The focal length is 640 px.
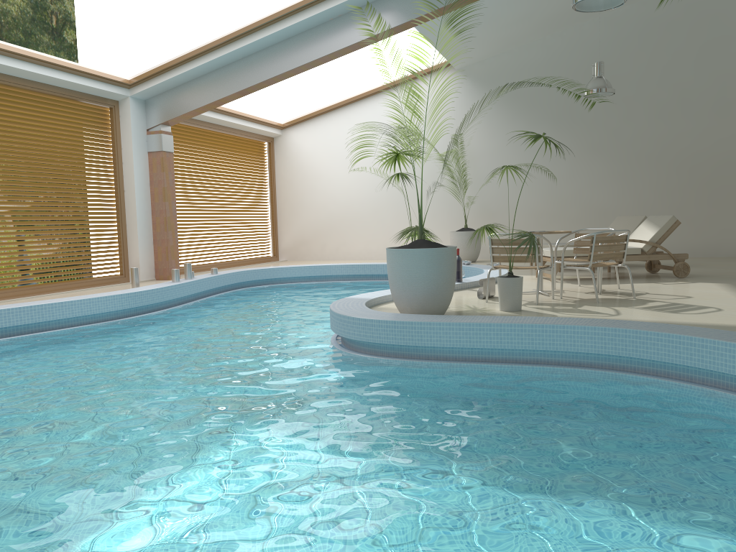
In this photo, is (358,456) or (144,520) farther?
(358,456)

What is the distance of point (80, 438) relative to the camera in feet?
11.6

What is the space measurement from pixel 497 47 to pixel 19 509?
494 inches

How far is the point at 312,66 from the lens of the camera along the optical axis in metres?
9.92

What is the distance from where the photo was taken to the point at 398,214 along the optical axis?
14619 mm

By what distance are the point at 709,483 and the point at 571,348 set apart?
6.93 ft

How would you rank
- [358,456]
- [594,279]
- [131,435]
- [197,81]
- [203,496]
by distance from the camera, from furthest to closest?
[197,81]
[594,279]
[131,435]
[358,456]
[203,496]

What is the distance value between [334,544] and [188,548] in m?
0.53

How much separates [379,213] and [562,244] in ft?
17.4

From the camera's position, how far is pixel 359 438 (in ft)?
11.2

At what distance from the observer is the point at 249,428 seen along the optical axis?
143 inches

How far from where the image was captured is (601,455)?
3.06 metres

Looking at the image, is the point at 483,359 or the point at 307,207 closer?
the point at 483,359

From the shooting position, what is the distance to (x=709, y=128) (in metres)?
12.3

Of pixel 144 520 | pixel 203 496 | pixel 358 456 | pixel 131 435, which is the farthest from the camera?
pixel 131 435

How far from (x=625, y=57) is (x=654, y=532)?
1239cm

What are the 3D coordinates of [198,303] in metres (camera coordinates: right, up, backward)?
(-2.56, -0.42, -9.63)

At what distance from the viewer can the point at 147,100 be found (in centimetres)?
1077

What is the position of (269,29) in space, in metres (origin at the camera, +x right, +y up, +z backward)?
(-1.47, 3.66, -9.48)

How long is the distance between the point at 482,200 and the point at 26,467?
1188cm

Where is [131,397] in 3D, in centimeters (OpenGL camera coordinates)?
(-162, -83, -436)

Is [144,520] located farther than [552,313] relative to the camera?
No

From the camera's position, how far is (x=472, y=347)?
5046mm
